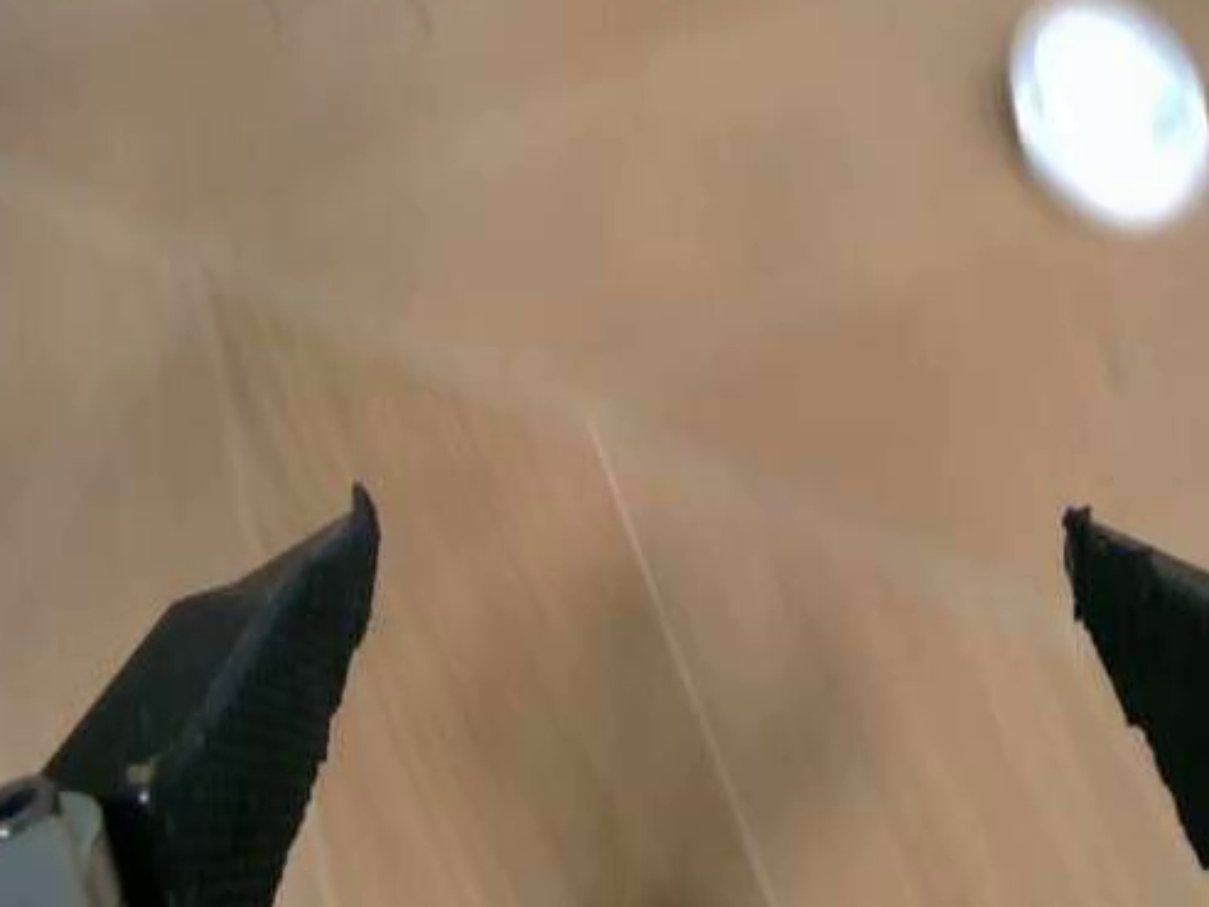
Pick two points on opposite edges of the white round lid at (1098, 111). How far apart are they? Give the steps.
Actual size ≈ 9.6 cm
Opposite edges: (1016, 128), (1202, 91)
Size in pixels = √((1202 - 1016)² + (128 - 91)²) = 190 px
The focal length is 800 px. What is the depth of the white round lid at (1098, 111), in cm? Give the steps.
Distance from the camera = focal length × actual size / size in pixels = 800 × 9.6 / 190 = 40.4 cm
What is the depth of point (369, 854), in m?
0.283
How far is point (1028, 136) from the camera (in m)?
0.380
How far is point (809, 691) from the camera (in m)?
0.303
